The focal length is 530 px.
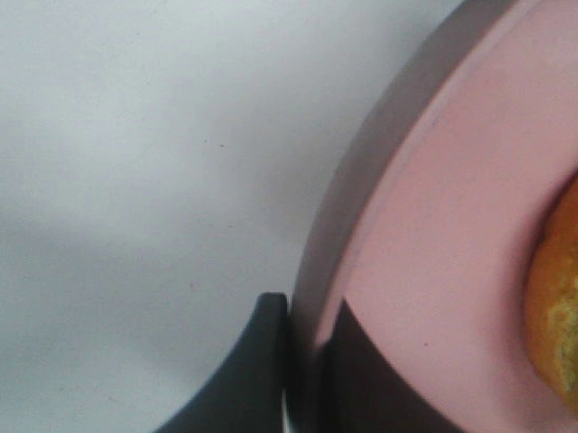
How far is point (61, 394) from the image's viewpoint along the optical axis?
0.740 feet

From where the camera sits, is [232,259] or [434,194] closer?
[434,194]

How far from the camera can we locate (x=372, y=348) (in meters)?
0.10

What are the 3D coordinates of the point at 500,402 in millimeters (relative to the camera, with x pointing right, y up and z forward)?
(58, -51, 148)

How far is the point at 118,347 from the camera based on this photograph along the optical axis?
0.754 feet

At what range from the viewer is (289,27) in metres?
0.21

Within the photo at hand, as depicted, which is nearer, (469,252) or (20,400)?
(469,252)

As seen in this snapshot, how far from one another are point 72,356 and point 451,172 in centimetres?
17.5

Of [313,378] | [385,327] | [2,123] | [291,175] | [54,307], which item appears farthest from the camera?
[291,175]

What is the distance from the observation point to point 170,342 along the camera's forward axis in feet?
0.79

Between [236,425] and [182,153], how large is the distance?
0.496 ft

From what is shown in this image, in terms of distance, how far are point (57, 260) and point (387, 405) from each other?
162 mm

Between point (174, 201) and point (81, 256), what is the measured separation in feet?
0.13

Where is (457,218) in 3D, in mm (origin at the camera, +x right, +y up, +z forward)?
(39, 0, 122)

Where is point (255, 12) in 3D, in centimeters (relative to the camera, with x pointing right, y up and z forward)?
(-1.3, 7.8, 20.0)

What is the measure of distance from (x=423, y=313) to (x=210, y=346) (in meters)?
0.15

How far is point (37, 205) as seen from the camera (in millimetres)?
192

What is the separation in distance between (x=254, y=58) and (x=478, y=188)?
0.386 ft

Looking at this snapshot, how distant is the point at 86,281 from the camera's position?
21.2cm

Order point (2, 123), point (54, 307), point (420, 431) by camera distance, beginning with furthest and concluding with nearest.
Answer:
point (54, 307)
point (2, 123)
point (420, 431)

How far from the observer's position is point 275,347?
0.09 metres

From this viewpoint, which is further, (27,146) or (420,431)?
(27,146)

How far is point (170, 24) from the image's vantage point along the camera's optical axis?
188 millimetres
